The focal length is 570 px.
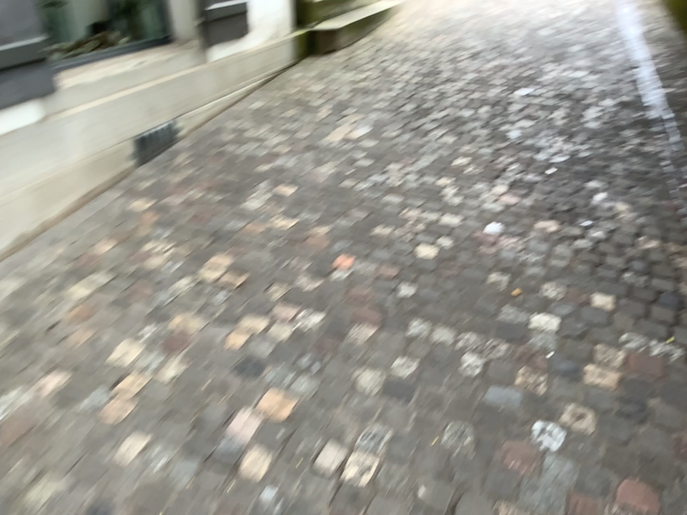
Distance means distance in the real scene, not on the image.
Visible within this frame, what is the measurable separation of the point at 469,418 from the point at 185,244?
4.70 ft

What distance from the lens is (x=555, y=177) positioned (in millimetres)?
3033

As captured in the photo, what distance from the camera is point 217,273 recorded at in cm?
231

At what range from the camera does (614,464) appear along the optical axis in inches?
60.9

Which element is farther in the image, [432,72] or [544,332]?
[432,72]

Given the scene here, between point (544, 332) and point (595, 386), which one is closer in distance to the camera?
point (595, 386)

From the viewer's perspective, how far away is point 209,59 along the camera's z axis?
3.62 metres

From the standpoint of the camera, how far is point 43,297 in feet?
7.26

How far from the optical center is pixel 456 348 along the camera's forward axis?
6.35 feet

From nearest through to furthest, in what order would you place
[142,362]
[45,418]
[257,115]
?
[45,418]
[142,362]
[257,115]

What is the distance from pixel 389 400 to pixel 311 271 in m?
0.74

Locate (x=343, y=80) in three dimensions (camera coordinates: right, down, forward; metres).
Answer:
(0.05, -1.43, 4.59)

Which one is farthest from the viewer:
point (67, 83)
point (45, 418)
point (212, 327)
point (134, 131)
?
point (134, 131)

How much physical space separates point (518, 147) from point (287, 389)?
7.41 ft

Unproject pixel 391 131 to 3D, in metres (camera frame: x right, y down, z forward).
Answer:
(0.34, -0.79, 3.56)

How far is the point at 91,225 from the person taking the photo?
2666 mm

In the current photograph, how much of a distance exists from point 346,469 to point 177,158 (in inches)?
90.5

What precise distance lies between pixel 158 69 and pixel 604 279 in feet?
8.50

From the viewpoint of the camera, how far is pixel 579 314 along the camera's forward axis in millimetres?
2086

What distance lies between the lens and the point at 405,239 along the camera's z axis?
8.27ft

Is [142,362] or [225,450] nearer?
[225,450]

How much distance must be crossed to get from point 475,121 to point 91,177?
2.35 m

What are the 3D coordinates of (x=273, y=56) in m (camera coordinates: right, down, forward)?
(-0.49, -1.54, 4.36)
